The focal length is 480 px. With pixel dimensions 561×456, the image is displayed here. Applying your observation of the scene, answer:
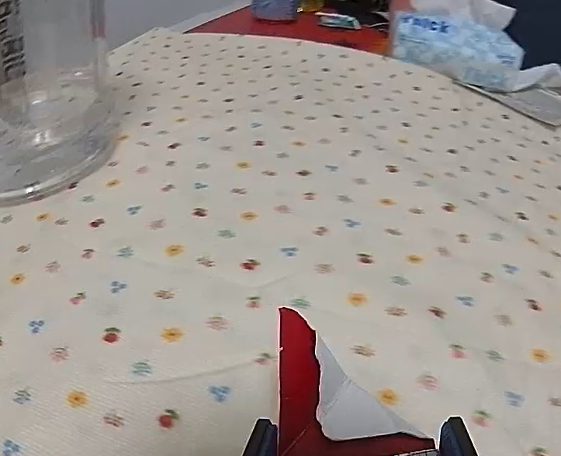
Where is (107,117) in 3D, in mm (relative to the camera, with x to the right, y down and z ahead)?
(-114, -75, 295)

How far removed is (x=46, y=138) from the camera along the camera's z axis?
0.832 ft

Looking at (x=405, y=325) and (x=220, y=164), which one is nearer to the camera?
(x=405, y=325)

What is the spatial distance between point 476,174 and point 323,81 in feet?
0.589

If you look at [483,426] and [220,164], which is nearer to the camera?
[483,426]

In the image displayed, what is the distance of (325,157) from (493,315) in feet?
0.501

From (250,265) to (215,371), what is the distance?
0.201 feet

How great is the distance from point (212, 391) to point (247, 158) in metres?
0.169

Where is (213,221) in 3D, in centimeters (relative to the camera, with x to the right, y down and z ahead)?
(-3.5, -0.4, 24.8)

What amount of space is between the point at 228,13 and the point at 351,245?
54.8 centimetres

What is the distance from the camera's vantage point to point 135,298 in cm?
20.2

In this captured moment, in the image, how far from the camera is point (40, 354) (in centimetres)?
17.5

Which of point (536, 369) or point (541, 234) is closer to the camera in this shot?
point (536, 369)

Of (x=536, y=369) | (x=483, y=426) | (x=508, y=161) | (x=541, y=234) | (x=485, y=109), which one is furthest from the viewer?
(x=485, y=109)

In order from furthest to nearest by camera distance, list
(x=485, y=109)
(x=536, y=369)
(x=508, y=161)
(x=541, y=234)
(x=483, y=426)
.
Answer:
1. (x=485, y=109)
2. (x=508, y=161)
3. (x=541, y=234)
4. (x=536, y=369)
5. (x=483, y=426)

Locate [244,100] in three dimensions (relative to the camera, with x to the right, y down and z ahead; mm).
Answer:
(-31, -103, 378)

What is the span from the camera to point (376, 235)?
0.817 ft

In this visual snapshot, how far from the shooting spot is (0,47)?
0.212 metres

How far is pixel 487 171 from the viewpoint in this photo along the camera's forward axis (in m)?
0.323

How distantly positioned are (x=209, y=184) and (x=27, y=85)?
12.4 cm

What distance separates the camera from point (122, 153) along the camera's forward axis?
302 millimetres

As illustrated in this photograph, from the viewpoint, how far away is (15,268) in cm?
21.4

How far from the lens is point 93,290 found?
0.673 ft
